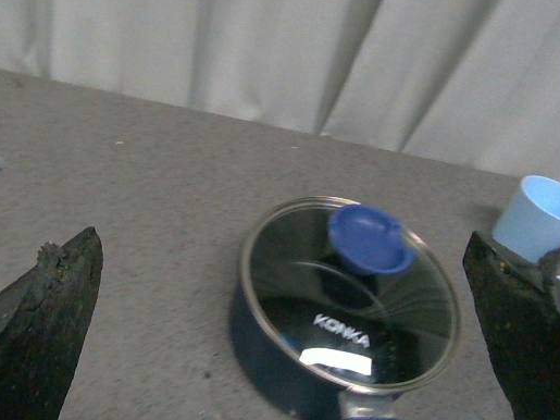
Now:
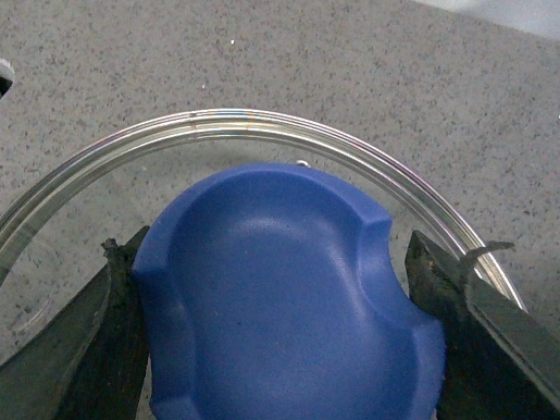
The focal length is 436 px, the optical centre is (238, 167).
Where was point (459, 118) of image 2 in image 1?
[236, 173]
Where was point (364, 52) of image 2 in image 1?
[192, 144]
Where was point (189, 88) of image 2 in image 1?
[94, 166]
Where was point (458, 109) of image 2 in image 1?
[238, 169]
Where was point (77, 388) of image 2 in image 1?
on the gripper
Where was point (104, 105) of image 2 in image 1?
[50, 175]
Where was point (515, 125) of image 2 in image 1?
[268, 175]
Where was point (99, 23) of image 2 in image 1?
[47, 136]
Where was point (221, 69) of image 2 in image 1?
[112, 156]
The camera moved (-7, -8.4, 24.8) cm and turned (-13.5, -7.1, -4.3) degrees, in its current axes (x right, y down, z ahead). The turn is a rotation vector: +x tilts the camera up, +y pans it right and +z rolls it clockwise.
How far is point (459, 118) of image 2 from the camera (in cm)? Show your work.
Match in image 1: (236, 173)
Lens distortion: small
Without the rotation = (236, 173) rotated by (13.5, 7.1, 4.3) degrees = (295, 70)
Disparity in x = 295 − 459 = -164 px
Pixels from centre = 295 − 238 = 57 px
Depth = (focal length × move right − pixels from centre × move ahead) ÷ disparity = (436 × (-7) − 57 × 24.8) ÷ (-164) = (-3052 − 1413.6) ÷ (-164) = -4465.6 ÷ (-164) = 27.2 cm
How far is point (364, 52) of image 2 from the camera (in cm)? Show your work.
Match in image 1: (192, 144)
Lens distortion: small
Without the rotation = (192, 144) rotated by (13.5, 7.1, 4.3) degrees = (252, 37)
Disparity in x = 252 − 364 = -112 px
Pixels from centre = 252 − 238 = 14 px
Depth = (focal length × move right − pixels from centre × move ahead) ÷ disparity = (436 × (-7) − 14 × 24.8) ÷ (-112) = (-3052 − 347.2) ÷ (-112) = -3399.2 ÷ (-112) = 30.3 cm
